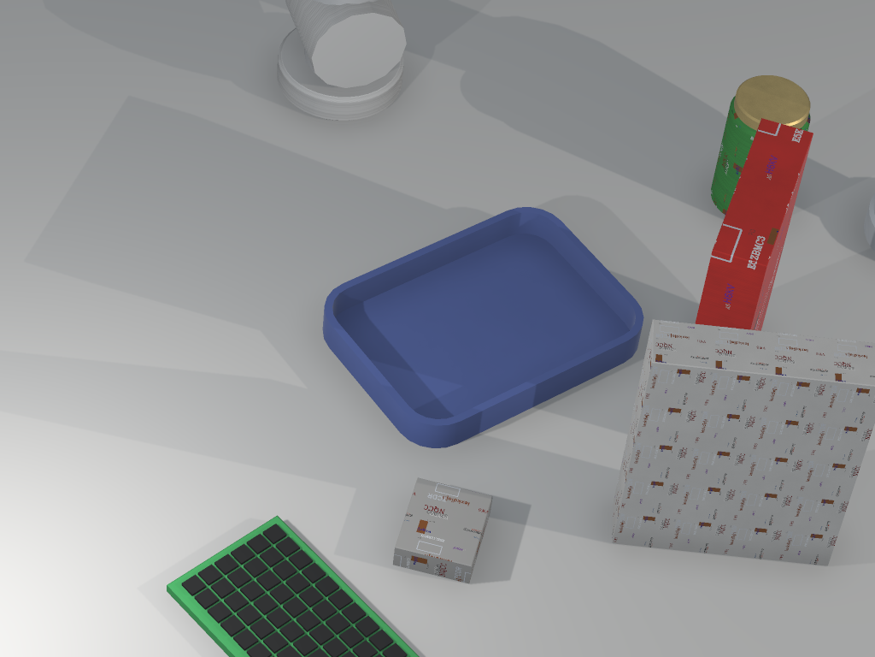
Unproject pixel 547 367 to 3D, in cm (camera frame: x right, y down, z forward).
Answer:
(11.0, 3.9, 254.5)

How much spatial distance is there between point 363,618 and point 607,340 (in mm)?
439

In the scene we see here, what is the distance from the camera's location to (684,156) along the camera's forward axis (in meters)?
2.768

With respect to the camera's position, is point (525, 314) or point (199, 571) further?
point (525, 314)

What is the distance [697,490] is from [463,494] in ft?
0.730

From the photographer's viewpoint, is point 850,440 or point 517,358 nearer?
point 850,440

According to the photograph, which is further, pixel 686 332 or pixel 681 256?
pixel 681 256

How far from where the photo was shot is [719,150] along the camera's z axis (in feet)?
8.802

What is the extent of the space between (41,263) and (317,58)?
0.367 m

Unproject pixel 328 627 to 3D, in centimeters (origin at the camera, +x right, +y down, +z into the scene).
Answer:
(-9.9, 27.0, 230.0)

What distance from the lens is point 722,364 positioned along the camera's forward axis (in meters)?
2.217

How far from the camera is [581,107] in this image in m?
2.807

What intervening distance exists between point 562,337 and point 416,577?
0.339 m

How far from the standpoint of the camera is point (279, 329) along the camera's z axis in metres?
2.553

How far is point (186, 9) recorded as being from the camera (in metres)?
2.861

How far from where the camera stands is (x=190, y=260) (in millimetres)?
2606

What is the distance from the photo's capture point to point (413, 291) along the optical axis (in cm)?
259.9
